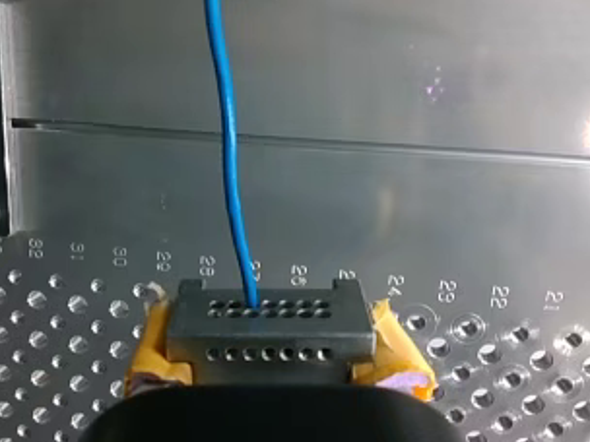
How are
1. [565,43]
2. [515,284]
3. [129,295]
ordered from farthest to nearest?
[129,295] > [515,284] > [565,43]

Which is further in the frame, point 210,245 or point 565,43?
point 210,245

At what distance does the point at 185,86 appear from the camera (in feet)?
0.768

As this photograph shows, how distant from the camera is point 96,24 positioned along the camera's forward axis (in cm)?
23.3

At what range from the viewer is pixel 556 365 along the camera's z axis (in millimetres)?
240

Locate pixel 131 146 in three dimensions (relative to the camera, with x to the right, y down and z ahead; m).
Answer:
(-0.069, -0.031, 0.242)

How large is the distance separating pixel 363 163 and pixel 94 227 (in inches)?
4.71

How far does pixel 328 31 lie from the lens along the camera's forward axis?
0.224 metres

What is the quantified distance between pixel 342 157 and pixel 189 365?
135 millimetres

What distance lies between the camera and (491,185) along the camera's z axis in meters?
0.229

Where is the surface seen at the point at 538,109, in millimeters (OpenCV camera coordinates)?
(88, -40, 221)

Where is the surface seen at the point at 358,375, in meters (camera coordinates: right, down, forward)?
(0.013, 0.031, 0.116)

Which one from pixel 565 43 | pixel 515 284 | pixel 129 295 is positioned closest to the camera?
pixel 565 43

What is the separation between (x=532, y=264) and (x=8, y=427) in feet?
0.831

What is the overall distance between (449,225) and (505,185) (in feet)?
0.083

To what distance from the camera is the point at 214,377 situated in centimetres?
11.7

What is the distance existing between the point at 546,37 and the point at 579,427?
155 millimetres

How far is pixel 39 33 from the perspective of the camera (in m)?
0.237

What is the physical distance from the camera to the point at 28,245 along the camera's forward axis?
258mm

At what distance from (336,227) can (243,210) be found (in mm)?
39

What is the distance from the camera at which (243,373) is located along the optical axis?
11.7 cm

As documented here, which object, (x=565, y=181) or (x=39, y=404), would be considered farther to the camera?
(x=39, y=404)
